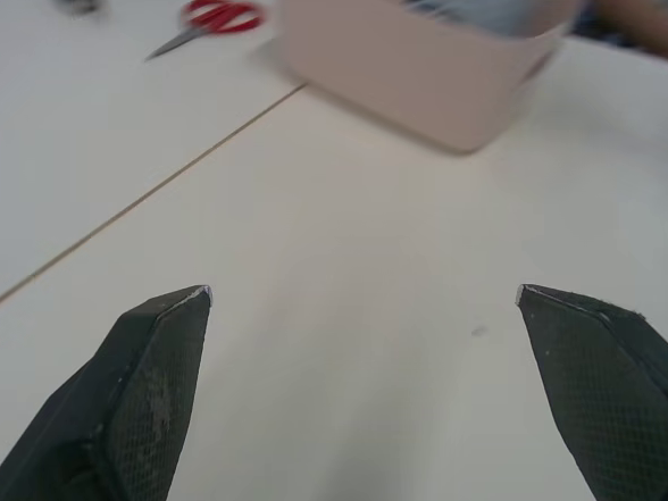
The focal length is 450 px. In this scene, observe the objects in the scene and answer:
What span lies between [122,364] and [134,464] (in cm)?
1.4

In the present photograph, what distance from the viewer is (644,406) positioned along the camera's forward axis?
0.06m

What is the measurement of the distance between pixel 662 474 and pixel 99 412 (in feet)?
0.24

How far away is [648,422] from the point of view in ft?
0.20

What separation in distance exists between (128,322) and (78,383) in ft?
0.05

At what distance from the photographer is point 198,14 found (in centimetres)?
49.1

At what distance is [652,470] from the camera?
0.06 metres

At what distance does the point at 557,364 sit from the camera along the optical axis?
0.285 feet

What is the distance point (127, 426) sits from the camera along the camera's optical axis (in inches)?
2.32

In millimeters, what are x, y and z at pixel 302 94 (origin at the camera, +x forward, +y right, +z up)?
(420, -29, 146)

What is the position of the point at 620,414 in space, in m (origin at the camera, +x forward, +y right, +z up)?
(0.067, 0.043, -0.025)

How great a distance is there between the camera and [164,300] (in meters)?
0.09

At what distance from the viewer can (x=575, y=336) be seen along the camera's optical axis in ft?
0.26

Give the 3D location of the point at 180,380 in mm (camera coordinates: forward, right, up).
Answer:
(79, -27, -23)

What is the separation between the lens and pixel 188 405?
0.08 m

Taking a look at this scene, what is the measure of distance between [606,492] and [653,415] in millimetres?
19
